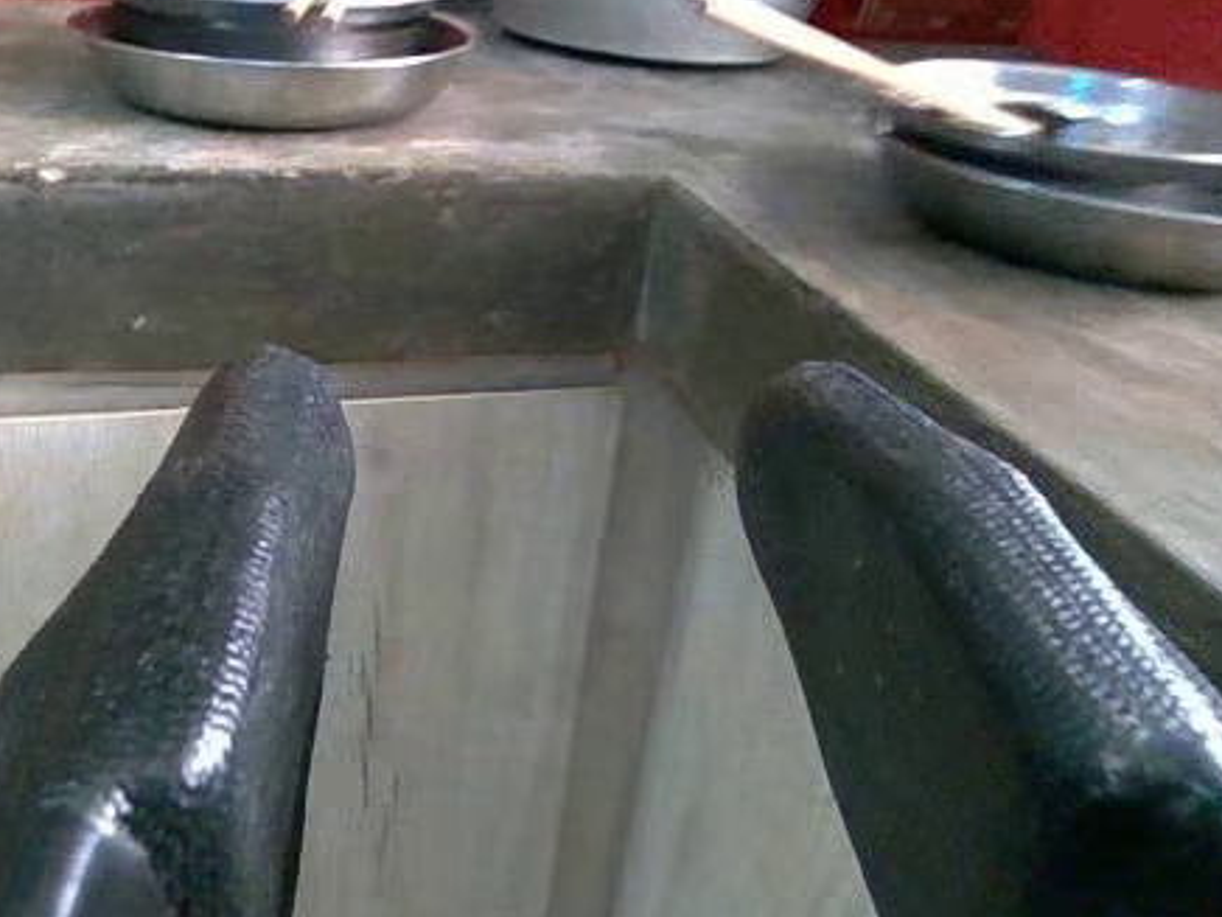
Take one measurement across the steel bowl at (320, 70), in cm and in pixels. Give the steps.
Actual size ≈ 13.9 cm
Edge pixels: (98, 65), (451, 74)
Apparent size = √((451 - 98)² + (74 - 65)²) = 353 px
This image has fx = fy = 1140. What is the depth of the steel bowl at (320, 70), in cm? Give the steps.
Distance = focal length · actual size / apparent size = 1140 · 13.9 / 353 = 44.9 cm
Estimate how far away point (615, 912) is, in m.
0.606
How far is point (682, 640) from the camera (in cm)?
48.9
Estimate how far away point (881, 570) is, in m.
0.075
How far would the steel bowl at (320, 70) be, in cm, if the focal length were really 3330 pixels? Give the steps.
Distance = focal length · actual size / apparent size = 3330 · 13.9 / 353 = 131.1 cm
